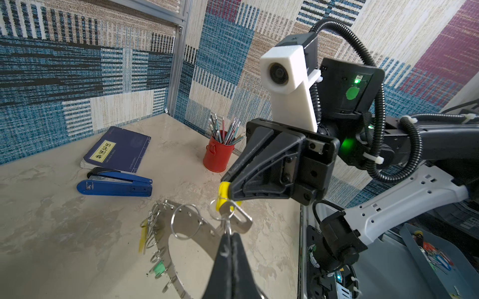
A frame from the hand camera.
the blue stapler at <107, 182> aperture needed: 2.4 inches.
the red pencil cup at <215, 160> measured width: 3.3 inches.
